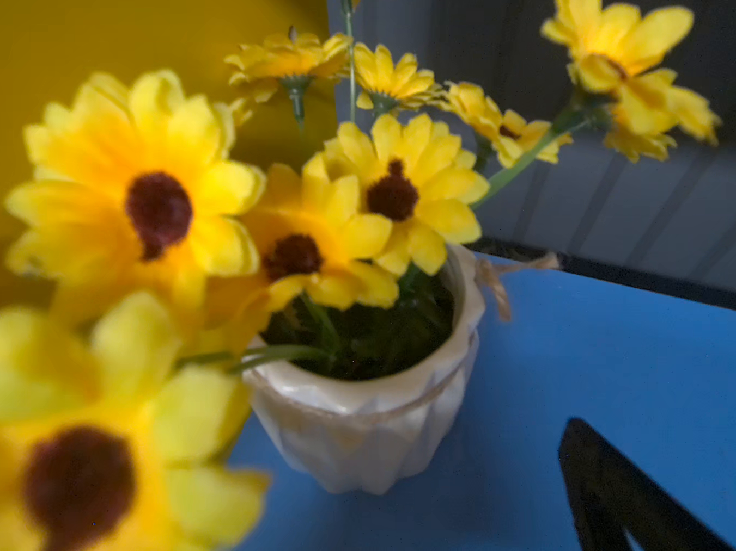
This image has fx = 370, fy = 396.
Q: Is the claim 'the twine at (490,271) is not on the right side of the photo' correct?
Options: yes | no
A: no
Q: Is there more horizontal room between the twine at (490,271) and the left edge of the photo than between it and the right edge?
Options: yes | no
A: yes
